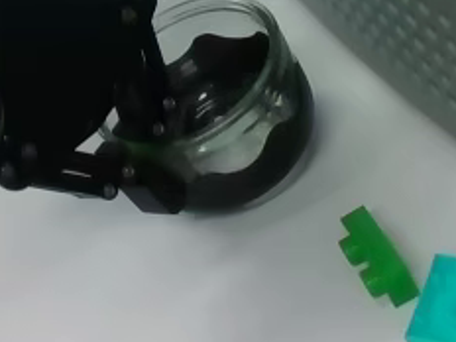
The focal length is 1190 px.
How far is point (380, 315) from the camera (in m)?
0.382
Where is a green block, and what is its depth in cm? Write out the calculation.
Location: (366, 246)
Opposite edges: (346, 216), (403, 303)
Span in pixels = √((403 - 346)² + (303 - 216)²) = 104 px
Physical span ≈ 3.3 cm
Depth = focal length × physical span / span in pixels = 1190 × 3.3 / 104 = 37.8 cm
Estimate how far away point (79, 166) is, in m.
0.377
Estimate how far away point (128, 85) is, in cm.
38.9
